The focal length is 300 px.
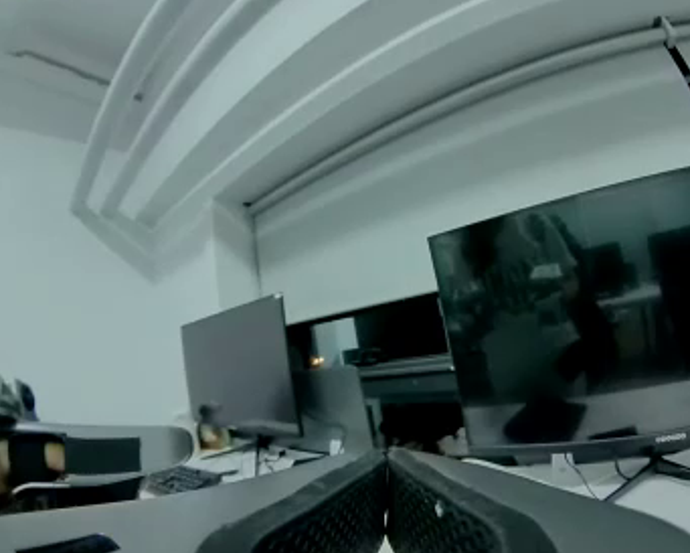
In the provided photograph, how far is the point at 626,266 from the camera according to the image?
11.28 inches

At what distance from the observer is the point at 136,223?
1712 millimetres

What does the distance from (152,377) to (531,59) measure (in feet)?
7.081

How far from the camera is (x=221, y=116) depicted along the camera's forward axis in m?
1.096

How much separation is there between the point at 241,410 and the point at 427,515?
87.3 cm

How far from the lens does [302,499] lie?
6.9 centimetres

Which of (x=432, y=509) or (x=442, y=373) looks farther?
(x=442, y=373)

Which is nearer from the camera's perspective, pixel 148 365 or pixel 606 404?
pixel 606 404

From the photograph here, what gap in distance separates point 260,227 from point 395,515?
1.419 m

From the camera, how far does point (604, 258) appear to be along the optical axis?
305mm

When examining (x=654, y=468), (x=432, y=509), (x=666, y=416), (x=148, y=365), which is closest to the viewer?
(x=432, y=509)

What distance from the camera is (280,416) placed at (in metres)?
0.713

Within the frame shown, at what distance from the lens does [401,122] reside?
925 millimetres

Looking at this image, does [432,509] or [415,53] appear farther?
[415,53]

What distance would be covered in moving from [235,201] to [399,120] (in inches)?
32.17

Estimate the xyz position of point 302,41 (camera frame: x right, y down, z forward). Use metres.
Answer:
(-0.149, -0.723, 0.834)

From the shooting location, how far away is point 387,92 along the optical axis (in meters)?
0.841

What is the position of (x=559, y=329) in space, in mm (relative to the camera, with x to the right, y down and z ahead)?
(281, 66, 337)

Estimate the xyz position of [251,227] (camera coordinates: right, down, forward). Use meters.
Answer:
(-0.440, -0.231, 1.433)

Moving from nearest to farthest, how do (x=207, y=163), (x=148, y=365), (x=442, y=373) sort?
(x=442, y=373), (x=207, y=163), (x=148, y=365)

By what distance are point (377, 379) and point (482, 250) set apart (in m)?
0.772

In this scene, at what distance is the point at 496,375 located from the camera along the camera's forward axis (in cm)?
38.7

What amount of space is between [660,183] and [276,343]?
0.786m
